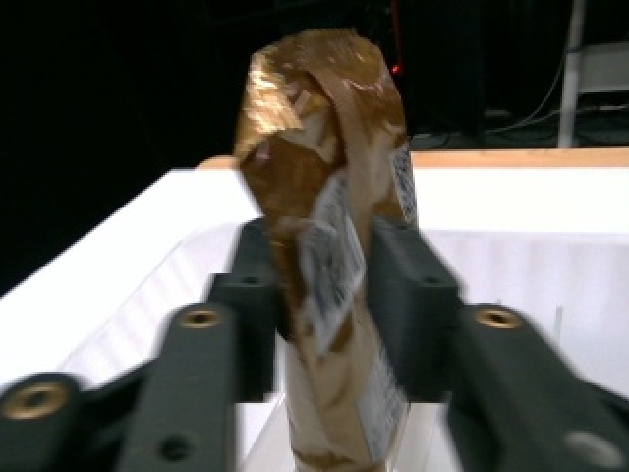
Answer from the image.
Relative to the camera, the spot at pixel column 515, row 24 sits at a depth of 1.7 meters.
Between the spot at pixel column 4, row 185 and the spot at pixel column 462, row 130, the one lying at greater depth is the spot at pixel column 462, row 130.
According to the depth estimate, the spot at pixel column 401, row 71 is 1.9 meters from the camera.
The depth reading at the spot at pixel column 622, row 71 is 1.4 meters.
